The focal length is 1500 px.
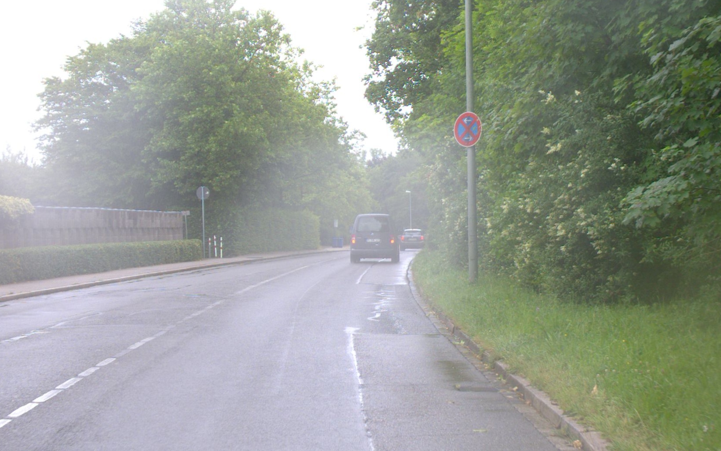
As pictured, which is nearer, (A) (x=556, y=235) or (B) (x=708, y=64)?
(B) (x=708, y=64)

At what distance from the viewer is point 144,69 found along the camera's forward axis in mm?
76618

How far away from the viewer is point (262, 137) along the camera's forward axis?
237ft

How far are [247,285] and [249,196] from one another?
4296 centimetres

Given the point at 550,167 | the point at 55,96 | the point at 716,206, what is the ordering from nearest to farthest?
1. the point at 716,206
2. the point at 550,167
3. the point at 55,96

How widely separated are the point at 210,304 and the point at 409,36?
2586 cm

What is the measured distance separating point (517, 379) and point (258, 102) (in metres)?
59.8

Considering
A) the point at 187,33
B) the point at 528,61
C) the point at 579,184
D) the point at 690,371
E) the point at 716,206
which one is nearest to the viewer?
the point at 690,371

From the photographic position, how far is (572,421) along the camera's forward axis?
10.8m

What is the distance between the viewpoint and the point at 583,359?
12.9 m

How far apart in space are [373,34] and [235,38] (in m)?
17.3

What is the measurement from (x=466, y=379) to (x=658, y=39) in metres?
5.11

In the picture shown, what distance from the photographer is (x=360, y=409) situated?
11.9 meters

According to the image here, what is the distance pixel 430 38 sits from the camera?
2267 inches

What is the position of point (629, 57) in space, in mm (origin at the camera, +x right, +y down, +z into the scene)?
(3286, -2033, 18372)

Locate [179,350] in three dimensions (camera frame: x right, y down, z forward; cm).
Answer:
(-206, 142, 1710)

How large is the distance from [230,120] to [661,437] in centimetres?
6494

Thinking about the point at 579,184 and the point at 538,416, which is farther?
the point at 579,184

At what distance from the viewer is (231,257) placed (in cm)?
6340

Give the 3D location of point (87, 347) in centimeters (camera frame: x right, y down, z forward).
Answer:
(-322, 143, 1760)

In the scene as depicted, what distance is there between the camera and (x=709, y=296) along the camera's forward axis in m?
17.9

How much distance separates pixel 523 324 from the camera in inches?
683

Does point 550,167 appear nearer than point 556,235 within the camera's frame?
No
